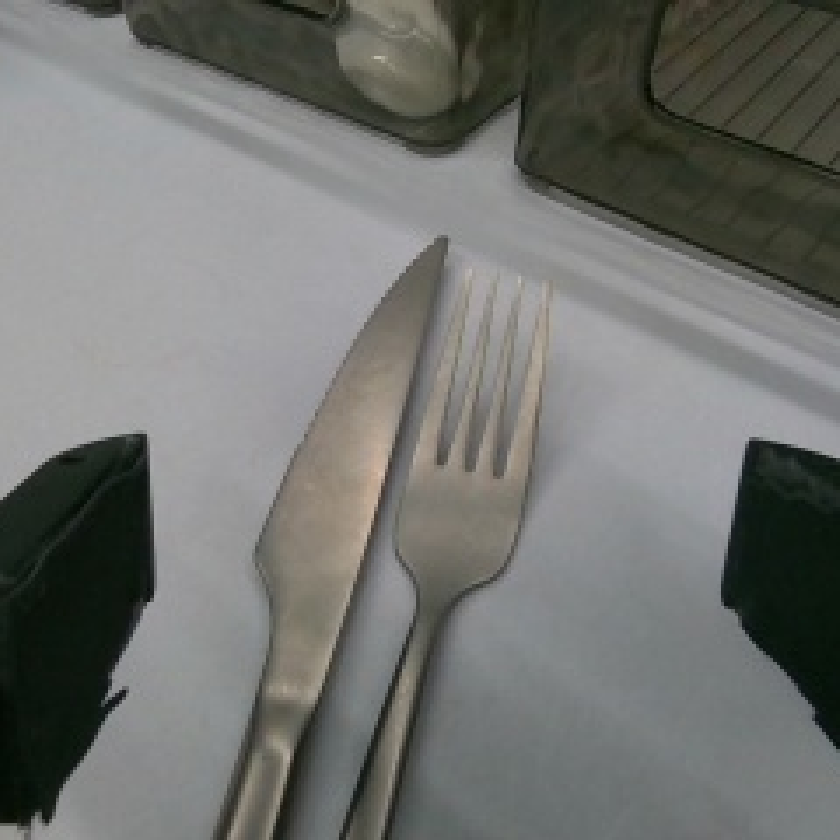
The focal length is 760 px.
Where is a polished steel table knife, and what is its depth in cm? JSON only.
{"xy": [320, 523], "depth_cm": 14.9}
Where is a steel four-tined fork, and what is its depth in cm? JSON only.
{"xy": [470, 474], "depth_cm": 15.4}
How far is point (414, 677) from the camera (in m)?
0.129
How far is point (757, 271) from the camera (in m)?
0.182
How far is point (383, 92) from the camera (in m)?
0.221
